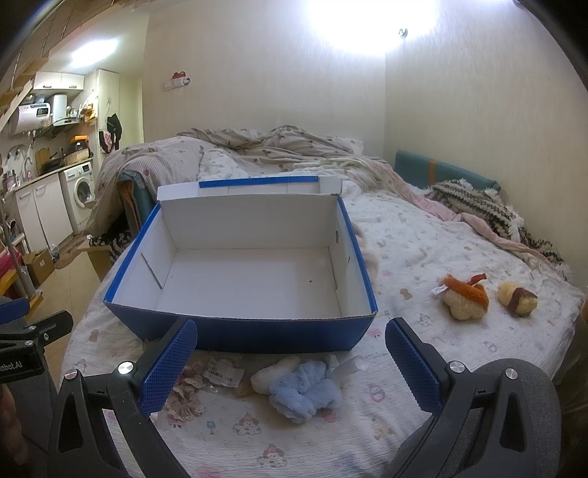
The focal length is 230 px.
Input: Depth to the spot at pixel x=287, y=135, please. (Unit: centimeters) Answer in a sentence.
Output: The camera is separated from the spot at pixel x=287, y=135 by 149.2 centimeters.
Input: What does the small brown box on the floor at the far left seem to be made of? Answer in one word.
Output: Cardboard
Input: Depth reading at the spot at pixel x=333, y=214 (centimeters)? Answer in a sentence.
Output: The camera sees the spot at pixel x=333, y=214 at a depth of 40.7 centimeters.
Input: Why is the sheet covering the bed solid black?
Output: It isn't; it's whitish with a printed pattern.
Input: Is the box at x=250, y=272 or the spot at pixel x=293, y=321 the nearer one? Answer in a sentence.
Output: Looking at the box at x=250, y=272 and the spot at pixel x=293, y=321, what sits nearer the lens is the spot at pixel x=293, y=321.
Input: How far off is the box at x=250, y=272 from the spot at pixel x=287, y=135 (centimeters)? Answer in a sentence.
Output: The distance of the spot at pixel x=287, y=135 from the box at x=250, y=272 is about 141.0 centimeters.
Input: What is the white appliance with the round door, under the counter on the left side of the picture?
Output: It is a front-loading washing machine.
